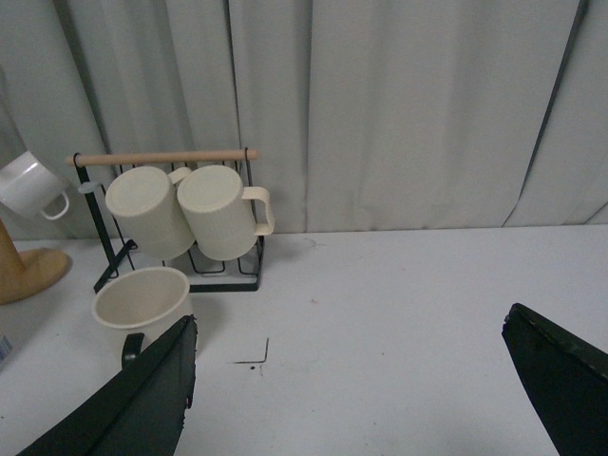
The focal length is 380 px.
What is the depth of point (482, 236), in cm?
61.8
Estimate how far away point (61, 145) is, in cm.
52.1
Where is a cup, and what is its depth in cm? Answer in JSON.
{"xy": [143, 298], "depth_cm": 42.4}
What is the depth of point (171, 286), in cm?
41.7
